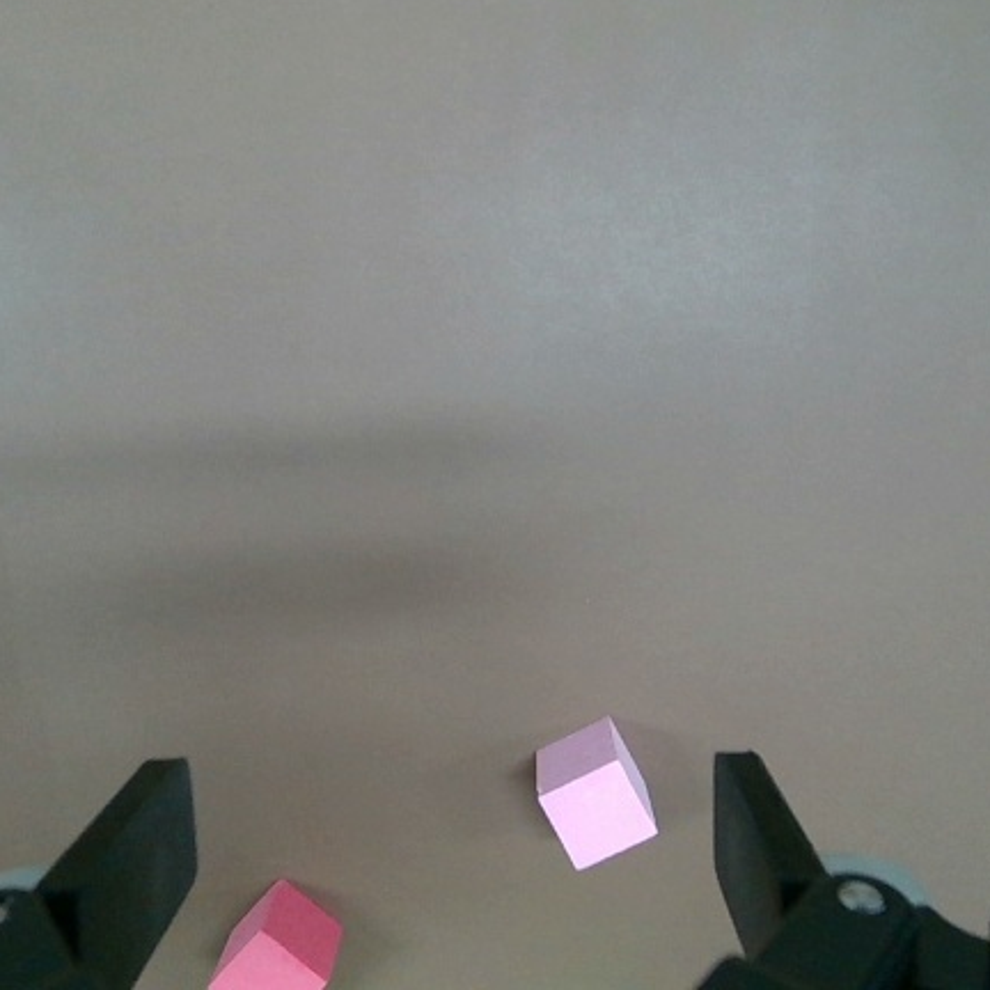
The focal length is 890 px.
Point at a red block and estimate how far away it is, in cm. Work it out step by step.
Position in the image: (280, 943)
Endpoints: (230, 935), (340, 935)
Size in the image = 340 - 230 = 110 px
True size ≈ 7.7 cm
Depth = focal length · true size / size in the image = 890 · 7.7 / 110 = 62.3 cm
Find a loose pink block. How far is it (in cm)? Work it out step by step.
Position in the image: (594, 794)
Endpoints: (564, 737), (621, 851)
Size in the image = √((621 - 564)² + (851 - 737)²) = 127 px
True size ≈ 8.3 cm
Depth = focal length · true size / size in the image = 890 · 8.3 / 127 = 58.2 cm
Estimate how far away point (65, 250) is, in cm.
59.1
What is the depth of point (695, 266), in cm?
59.0
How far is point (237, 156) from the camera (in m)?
0.581
